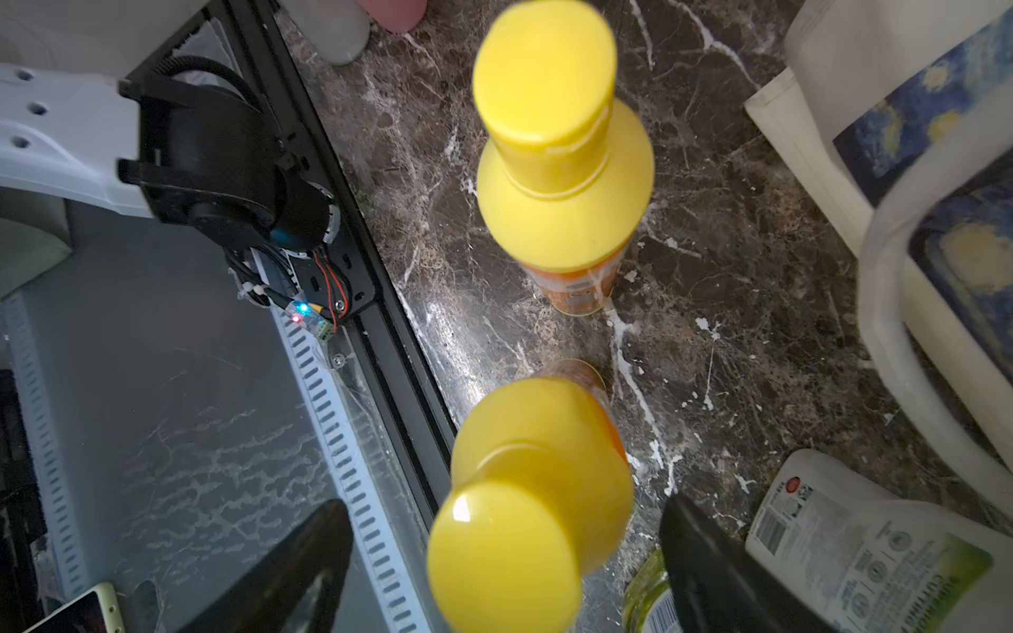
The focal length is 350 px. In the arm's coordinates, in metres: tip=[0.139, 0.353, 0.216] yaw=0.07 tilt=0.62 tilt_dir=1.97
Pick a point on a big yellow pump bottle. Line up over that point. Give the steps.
Big yellow pump bottle: at (532, 517)
Spot straight below the gripper: (507, 516)
Gap right in the picture ≈ 0.013 m
Gap up in the picture ≈ 0.014 m
Picture right, in the arm's axes = (cos(yaw), sin(yaw)) = (cos(0.07), sin(0.07)) = (0.998, 0.070)
Picture up, in the arm's axes = (-sin(yaw), cos(yaw)) = (-0.070, 0.998)
Move = gap right × picture right + gap up × picture up = 0.013 × (0.998, 0.070) + 0.014 × (-0.070, 0.998) = (0.012, 0.015) m
Target = tip + move = (0.139, 0.353) + (0.012, 0.015) = (0.151, 0.368) m
Length of the move = √(0.012² + 0.015²) = 0.019 m
Lined up before the move (within 0.02 m)? 0.019 < 0.02, so yes
